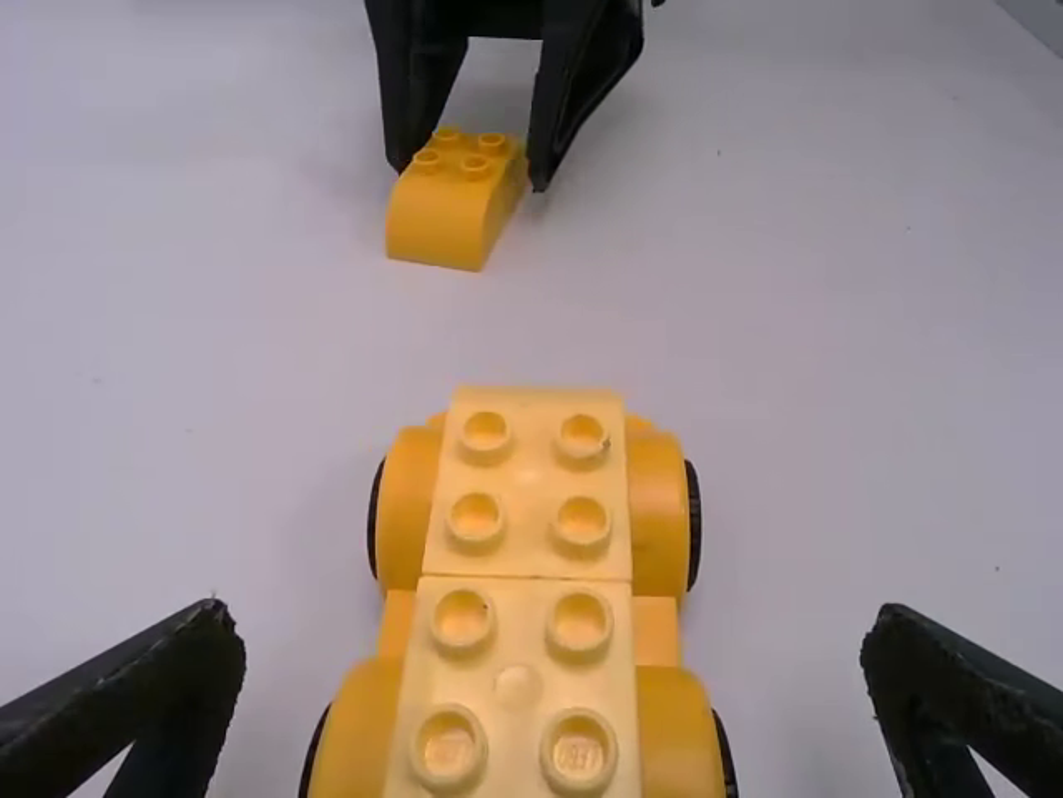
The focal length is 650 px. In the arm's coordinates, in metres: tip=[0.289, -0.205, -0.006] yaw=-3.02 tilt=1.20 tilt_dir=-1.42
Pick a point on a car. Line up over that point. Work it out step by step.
Car: at (519, 499)
Going straight down, the gripper lands at: (549, 640)
Error right in the picture ≈ -0.005 m
Error up in the picture ≈ 0.021 m
Picture right, in the arm's axes = (cos(yaw), sin(yaw)) = (cos(-3.02), sin(-3.02)) = (-0.993, -0.121)
Picture up, in the arm's axes = (-sin(yaw), cos(yaw)) = (0.121, -0.993)
Move = error right * picture right + error up * picture up = -0.005 * (-0.993, -0.121) + 0.021 * (0.121, -0.993) = (0.008, -0.020) m
New position = tip + move = (0.289, -0.205) + (0.008, -0.020) = (0.297, -0.225) m
Distance to move = sqrt(0.008^2 + (-0.020)^2) = 0.022 m
Already lined up (within 0.02 m)? 0.022 >= 0.02, so no
